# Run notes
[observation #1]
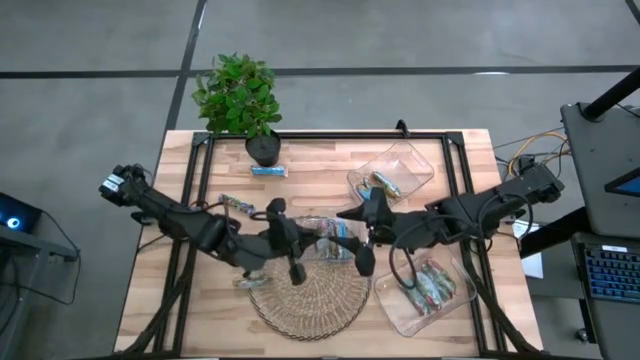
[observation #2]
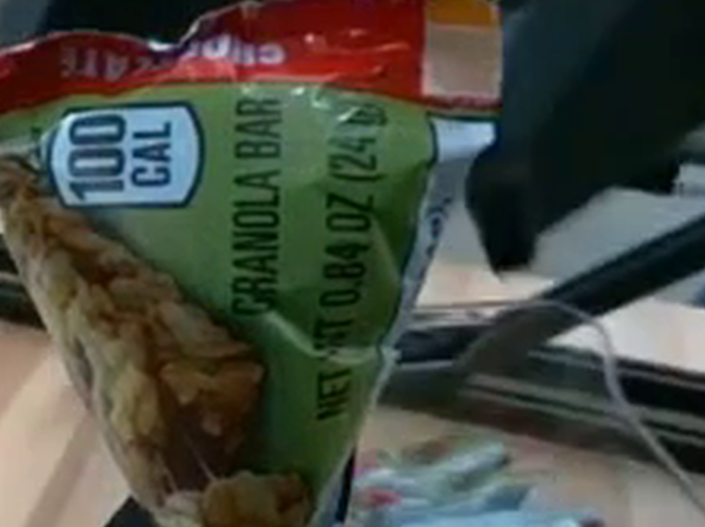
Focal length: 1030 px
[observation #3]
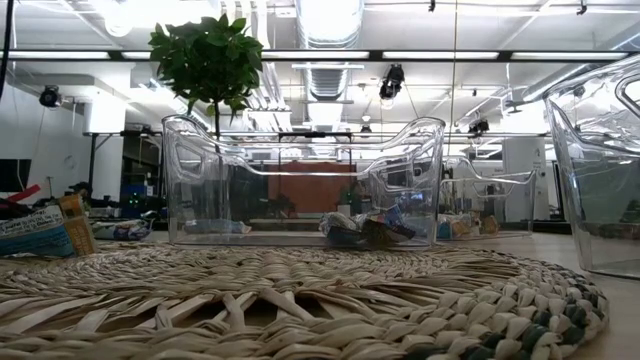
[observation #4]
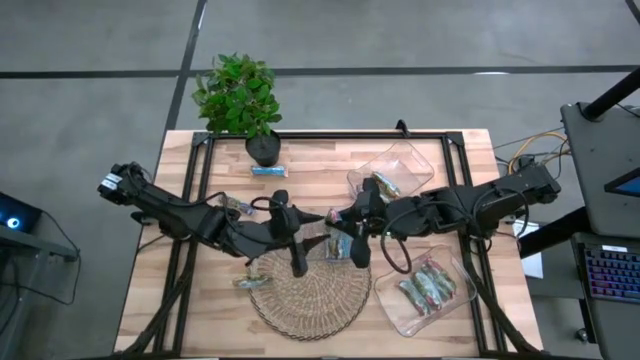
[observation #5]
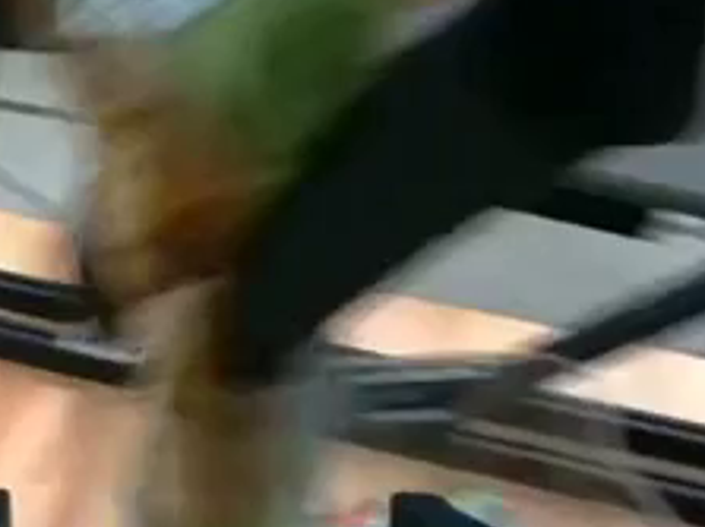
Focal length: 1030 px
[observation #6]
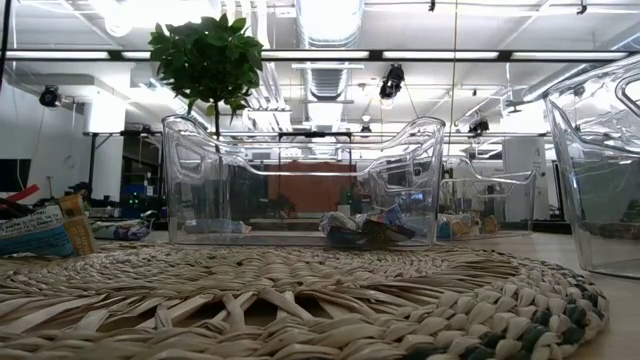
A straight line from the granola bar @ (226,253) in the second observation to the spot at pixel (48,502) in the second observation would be 19.5 inches long.
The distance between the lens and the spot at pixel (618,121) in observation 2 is 4.4 inches.
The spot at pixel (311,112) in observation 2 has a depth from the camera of 3.0 inches.
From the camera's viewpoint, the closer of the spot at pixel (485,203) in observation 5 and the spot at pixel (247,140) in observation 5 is the spot at pixel (247,140) in observation 5.
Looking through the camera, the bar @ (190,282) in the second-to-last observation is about 3.9 inches away.
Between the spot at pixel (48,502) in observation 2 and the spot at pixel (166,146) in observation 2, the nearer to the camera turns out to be the spot at pixel (166,146) in observation 2.
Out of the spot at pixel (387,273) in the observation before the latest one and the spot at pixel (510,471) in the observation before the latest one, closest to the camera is the spot at pixel (387,273) in the observation before the latest one.
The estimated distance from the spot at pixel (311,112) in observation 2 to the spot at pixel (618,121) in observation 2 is 1.8 inches.
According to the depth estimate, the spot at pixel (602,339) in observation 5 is 23.1 inches from the camera.
